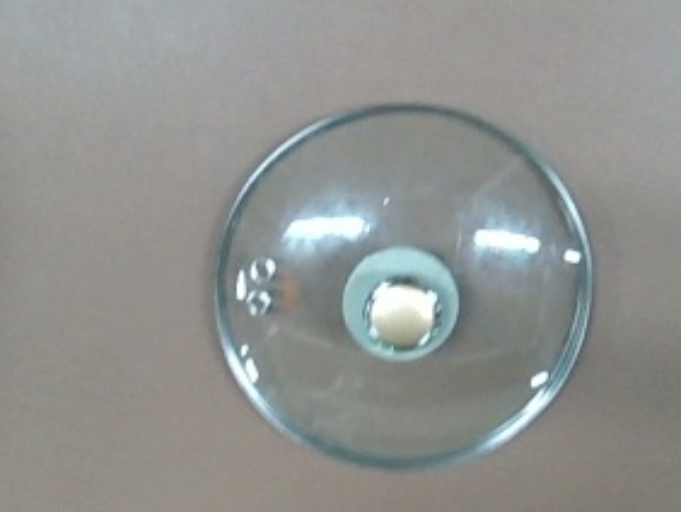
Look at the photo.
1. How far does the camera sit from the point at <25, 1>?
(A) 853 millimeters
(B) 390 millimeters
(C) 577 millimeters
C
2. In this picture, how far from the camera is the point at <59, 259>?
(A) 313 millimeters
(B) 1176 millimeters
(C) 607 millimeters
(D) 2278 millimeters
C
3. what depth is the point at <286, 148> at
(A) 978 millimeters
(B) 589 millimeters
B
4. Could you estimate how far the point at <150, 199> is from the camera?
(A) 599 millimeters
(B) 325 millimeters
(C) 176 millimeters
A
